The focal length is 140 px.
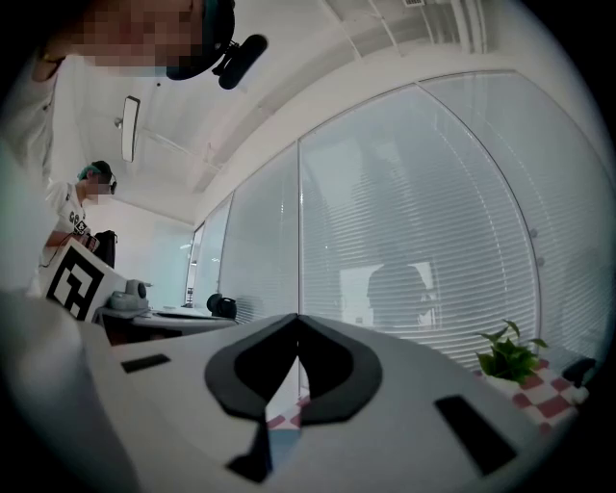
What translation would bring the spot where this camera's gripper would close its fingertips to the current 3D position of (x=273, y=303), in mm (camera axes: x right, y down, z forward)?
(-156, 303, 746)

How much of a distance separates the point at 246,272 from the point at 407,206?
112.4 cm

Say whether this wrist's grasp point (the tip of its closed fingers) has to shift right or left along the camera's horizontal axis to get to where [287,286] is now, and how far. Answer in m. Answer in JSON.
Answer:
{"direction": "left", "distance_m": 0.068}

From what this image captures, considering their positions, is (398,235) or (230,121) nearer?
(398,235)

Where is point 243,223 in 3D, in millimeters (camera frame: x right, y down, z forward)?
(-533, -211, 1318)

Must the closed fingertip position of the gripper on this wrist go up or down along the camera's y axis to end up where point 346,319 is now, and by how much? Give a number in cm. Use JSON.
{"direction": "down", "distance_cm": 26.9}

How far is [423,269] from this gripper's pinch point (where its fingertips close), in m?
0.582

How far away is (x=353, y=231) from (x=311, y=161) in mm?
627

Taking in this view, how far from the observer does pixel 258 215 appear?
3.884 feet

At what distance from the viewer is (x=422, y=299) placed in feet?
1.399

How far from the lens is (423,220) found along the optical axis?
475 mm

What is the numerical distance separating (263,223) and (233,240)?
0.475 meters

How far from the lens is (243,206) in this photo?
55.49 inches

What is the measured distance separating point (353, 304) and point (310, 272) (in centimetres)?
27.2

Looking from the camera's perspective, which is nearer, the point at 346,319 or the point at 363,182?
the point at 346,319

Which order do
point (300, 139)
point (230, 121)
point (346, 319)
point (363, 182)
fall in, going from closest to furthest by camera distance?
point (346, 319), point (363, 182), point (300, 139), point (230, 121)

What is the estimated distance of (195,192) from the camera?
2913mm

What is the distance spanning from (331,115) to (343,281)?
49.17 inches

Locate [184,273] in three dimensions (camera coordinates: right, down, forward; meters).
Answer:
(-2.445, 0.588, 2.565)

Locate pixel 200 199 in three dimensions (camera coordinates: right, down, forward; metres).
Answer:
(-2.337, -1.089, 2.943)

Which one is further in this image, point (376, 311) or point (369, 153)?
point (369, 153)

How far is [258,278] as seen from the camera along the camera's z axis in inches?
39.47

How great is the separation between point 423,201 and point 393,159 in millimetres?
276

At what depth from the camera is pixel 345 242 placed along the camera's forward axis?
67.4 cm

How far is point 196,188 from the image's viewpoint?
9.235 feet

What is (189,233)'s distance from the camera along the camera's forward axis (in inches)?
108.72

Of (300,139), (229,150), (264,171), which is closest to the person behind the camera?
(300,139)
